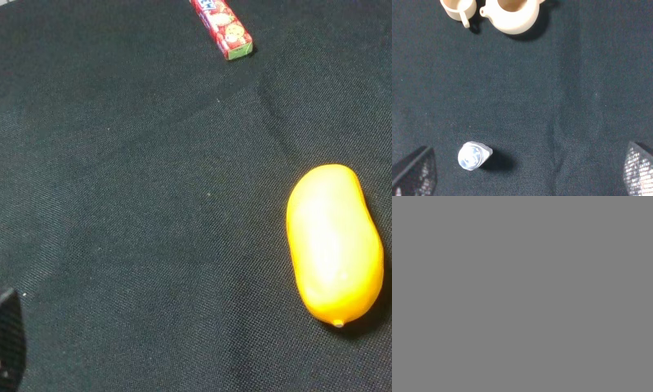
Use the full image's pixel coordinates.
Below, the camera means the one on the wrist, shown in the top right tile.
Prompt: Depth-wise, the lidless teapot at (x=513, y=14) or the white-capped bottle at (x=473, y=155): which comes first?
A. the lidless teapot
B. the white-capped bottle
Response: B. the white-capped bottle

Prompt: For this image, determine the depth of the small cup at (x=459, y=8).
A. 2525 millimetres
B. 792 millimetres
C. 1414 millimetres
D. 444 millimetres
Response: D. 444 millimetres

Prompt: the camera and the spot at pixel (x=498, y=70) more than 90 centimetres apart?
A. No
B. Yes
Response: A. No

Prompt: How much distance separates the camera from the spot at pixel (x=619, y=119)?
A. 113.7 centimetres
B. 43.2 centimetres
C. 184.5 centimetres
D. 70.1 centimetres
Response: B. 43.2 centimetres

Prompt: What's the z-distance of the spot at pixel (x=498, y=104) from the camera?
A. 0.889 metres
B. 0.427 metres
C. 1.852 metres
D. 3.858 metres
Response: B. 0.427 metres

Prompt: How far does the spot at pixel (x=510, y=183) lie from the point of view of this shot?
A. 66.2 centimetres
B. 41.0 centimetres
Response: B. 41.0 centimetres

